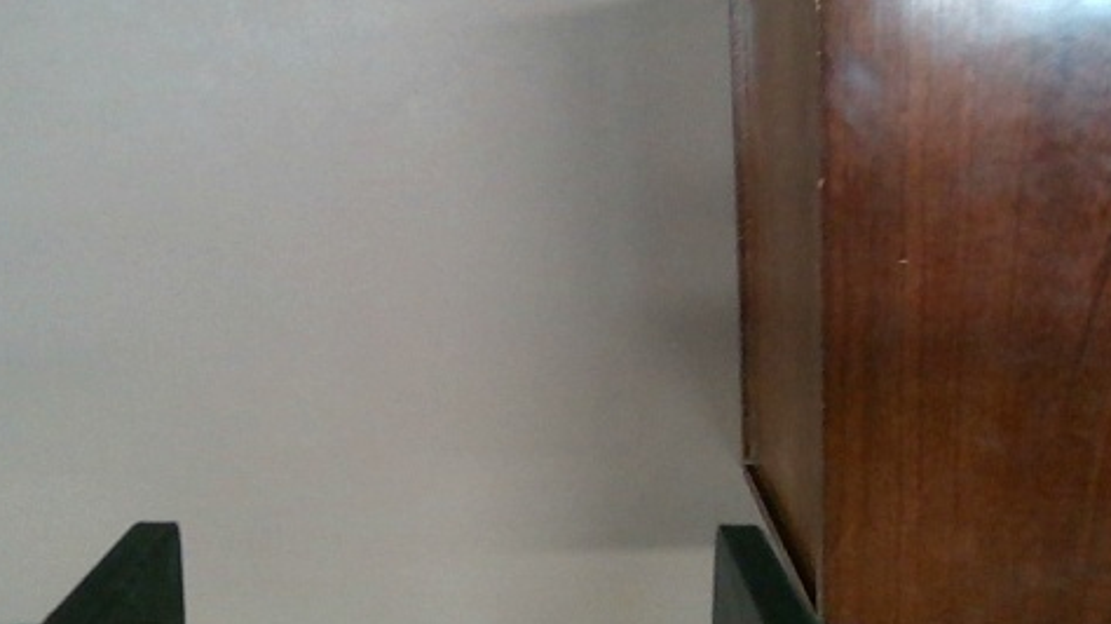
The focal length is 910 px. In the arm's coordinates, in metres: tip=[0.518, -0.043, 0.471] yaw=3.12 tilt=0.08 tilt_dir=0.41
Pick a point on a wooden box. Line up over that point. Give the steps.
Wooden box: at (994, 104)
Going straight down, the gripper lands at: (540, 235)
Error right in the picture: about 0.211 m
Error up in the picture: about 0.084 m
Picture right, in the arm's axes = (cos(yaw), sin(yaw)) = (cos(3.12), sin(3.12)) = (-1.000, 0.022)
Picture up, in the arm's axes = (-sin(yaw), cos(yaw)) = (-0.022, -1.000)
Move = error right * picture right + error up * picture up = 0.211 * (-1.000, 0.022) + 0.084 * (-0.022, -1.000) = (-0.213, -0.079) m
Target = tip + move = (0.518, -0.043) + (-0.213, -0.079) = (0.305, -0.122) m
Distance to move = sqrt((-0.213)^2 + (-0.079)^2) = 0.227 m
Lined up already (within 0.02 m)? 0.227 >= 0.02, so no
